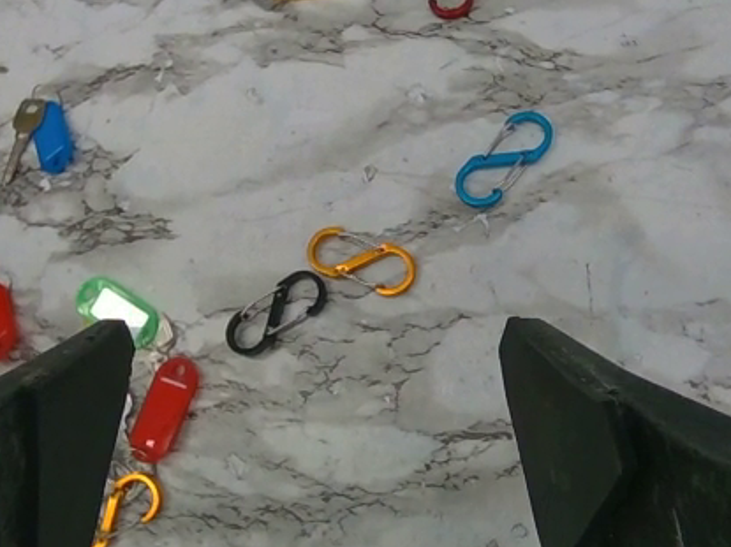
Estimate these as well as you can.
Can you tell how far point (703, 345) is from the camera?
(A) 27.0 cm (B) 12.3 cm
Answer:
(A) 27.0 cm
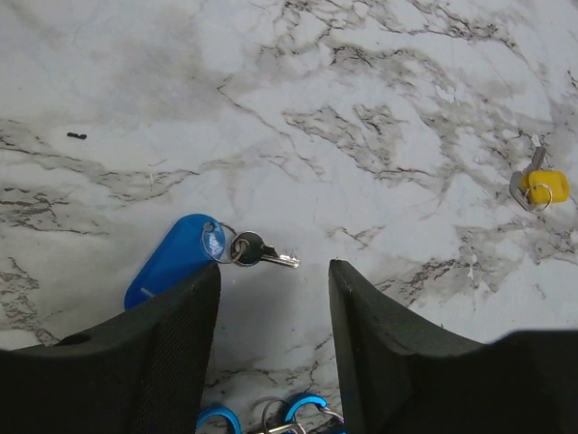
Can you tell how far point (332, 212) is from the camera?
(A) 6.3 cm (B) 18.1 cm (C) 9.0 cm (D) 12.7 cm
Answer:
(B) 18.1 cm
